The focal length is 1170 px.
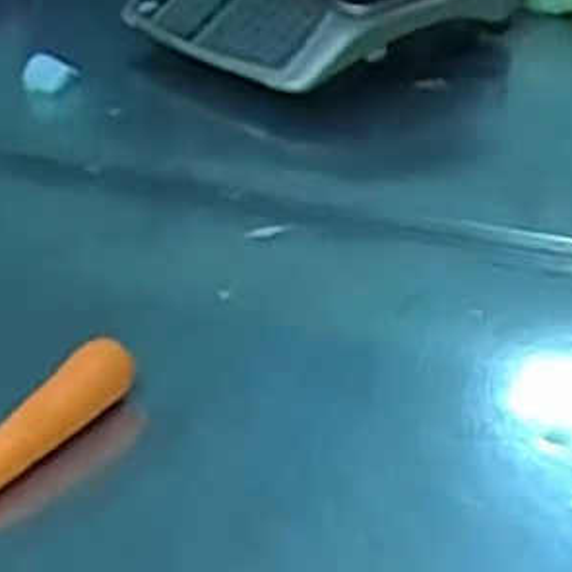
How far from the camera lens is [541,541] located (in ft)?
2.381

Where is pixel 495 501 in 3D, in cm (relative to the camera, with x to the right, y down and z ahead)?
(13.9, 14.2, 76.1)

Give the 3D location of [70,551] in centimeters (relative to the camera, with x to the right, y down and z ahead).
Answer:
(-13.5, 16.7, 72.9)

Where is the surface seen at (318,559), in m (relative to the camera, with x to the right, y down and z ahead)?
(0.020, 0.171, 0.720)

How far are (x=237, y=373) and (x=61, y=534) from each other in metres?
0.221

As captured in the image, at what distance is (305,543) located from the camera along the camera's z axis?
72.9cm

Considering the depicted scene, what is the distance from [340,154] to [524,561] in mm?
737

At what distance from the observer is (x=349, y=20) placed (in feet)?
4.530

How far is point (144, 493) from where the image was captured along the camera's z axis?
785mm

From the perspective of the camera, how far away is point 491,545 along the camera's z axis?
725 mm

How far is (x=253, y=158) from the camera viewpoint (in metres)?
1.367

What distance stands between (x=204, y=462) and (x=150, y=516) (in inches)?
2.48

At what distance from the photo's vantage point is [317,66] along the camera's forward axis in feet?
4.612

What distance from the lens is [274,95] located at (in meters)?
1.330

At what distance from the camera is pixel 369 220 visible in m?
1.137
